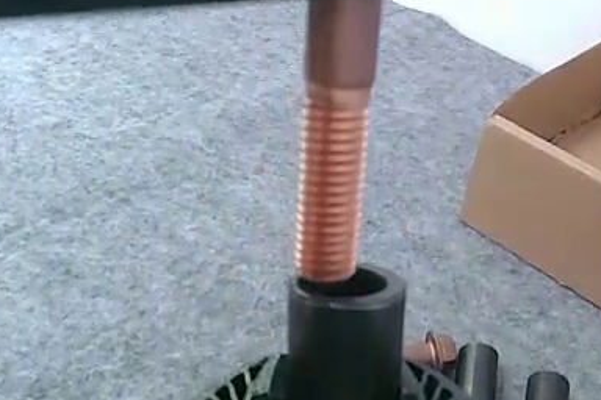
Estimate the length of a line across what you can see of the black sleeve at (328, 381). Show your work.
Real size ≈ 2.0 cm
Edges: (285, 378), (400, 387)
Apparent size = √((400 − 285)² + (387 − 378)²) = 115 px
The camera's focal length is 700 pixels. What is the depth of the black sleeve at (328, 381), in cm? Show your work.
Depth = focal length × real size / apparent size = 700 × 2.0 / 115 = 12.2 cm
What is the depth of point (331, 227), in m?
0.115
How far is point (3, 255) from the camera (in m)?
0.326
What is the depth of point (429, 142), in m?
0.439
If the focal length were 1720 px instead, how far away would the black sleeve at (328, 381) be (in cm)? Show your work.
Depth = focal length × real size / apparent size = 1720 × 2.0 / 115 = 29.9 cm
